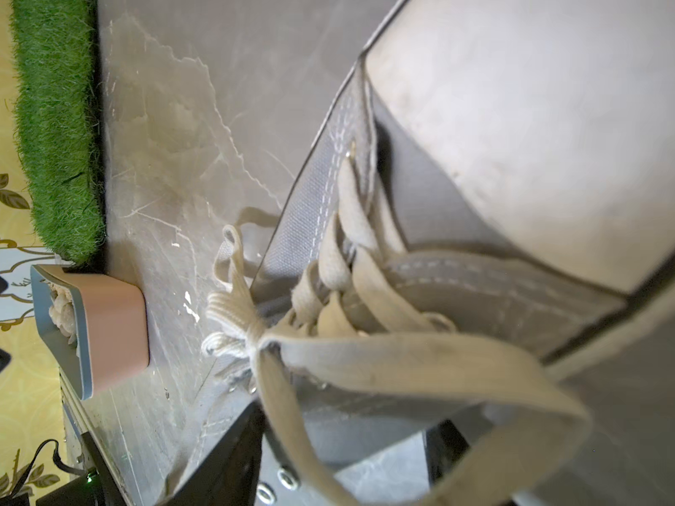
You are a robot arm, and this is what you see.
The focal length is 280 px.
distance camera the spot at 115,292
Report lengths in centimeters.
25.2
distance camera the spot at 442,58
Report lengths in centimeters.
7.7
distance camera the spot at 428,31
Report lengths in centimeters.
8.0
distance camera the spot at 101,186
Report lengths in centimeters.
30.8
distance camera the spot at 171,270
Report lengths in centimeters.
22.7
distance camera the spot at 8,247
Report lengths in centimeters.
50.3
